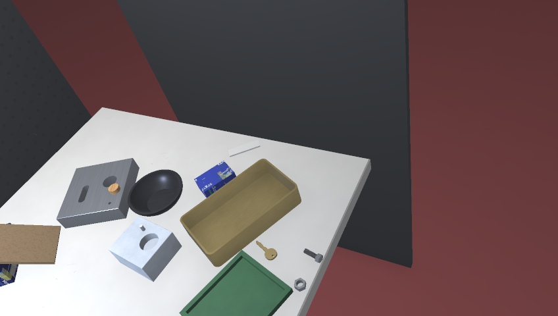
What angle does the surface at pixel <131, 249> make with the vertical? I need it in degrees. 90 degrees
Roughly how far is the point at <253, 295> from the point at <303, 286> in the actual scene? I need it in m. 0.078 m
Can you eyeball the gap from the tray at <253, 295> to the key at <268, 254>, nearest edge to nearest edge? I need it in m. 0.016 m
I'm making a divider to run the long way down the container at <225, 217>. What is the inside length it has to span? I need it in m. 0.181 m
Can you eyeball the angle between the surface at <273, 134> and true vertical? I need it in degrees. 0 degrees
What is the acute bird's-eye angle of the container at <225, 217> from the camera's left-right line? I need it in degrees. 38 degrees
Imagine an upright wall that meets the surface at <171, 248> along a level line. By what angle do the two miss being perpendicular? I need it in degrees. 90 degrees
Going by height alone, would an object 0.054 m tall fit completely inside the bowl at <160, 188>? no
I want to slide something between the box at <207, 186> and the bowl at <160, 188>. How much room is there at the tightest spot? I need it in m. 0.023 m
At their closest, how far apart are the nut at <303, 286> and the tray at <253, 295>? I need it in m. 0.005 m
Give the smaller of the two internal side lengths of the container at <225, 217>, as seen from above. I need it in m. 0.099 m
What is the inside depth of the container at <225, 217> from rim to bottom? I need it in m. 0.036 m
